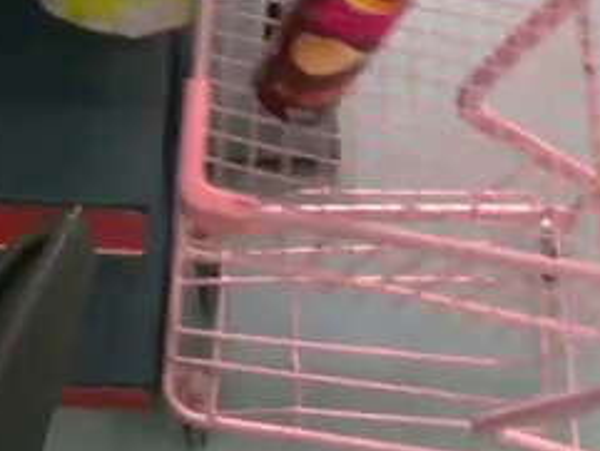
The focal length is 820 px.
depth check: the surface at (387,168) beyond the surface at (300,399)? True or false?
true
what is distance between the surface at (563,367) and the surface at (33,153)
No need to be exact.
0.85 metres
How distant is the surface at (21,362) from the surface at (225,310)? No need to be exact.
1.03 metres
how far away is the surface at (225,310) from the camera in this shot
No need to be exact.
1.11 metres
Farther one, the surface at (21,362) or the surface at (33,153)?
the surface at (33,153)
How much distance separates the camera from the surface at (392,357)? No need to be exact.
1.14 metres
